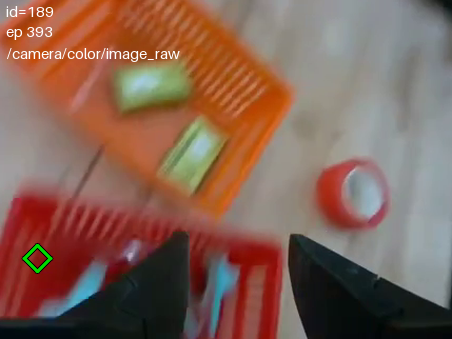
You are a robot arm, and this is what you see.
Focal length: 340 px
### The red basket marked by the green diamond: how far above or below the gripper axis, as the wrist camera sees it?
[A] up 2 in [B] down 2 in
B

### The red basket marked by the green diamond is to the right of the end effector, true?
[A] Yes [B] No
B

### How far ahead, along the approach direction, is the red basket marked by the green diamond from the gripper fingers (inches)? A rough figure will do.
3 in

